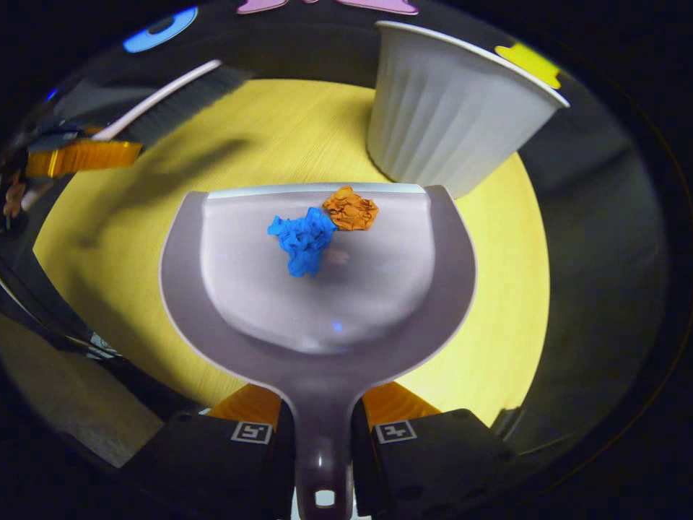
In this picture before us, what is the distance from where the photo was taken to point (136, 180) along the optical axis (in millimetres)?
206

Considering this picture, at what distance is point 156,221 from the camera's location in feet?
0.62

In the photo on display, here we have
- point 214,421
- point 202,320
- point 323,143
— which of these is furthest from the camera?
point 323,143

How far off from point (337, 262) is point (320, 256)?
0.045 feet

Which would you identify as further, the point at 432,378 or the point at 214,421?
the point at 432,378

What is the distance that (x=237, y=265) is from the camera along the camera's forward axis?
0.16 metres

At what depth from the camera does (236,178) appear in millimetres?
221

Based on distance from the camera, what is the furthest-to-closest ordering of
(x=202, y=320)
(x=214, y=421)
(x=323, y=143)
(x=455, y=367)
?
1. (x=323, y=143)
2. (x=455, y=367)
3. (x=202, y=320)
4. (x=214, y=421)

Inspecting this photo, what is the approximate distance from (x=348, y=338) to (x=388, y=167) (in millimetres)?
197

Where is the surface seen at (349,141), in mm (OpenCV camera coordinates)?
(7, -172, 260)

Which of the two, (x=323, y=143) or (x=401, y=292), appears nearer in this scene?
(x=401, y=292)

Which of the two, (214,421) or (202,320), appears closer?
(214,421)

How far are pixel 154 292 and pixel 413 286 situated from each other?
235 mm

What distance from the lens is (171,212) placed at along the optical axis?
0.20 meters

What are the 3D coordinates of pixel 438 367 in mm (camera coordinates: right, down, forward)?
(85, 107, 174)

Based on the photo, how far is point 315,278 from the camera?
0.539 ft

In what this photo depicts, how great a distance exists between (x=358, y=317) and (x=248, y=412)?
10.2 cm

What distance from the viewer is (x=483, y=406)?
0.16 metres

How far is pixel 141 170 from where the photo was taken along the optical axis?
0.700 feet

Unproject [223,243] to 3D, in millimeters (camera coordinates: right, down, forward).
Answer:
(-97, -16, 164)

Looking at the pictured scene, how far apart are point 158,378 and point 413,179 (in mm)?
345

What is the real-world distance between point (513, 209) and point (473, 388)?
0.26 m

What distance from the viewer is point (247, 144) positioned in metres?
0.24
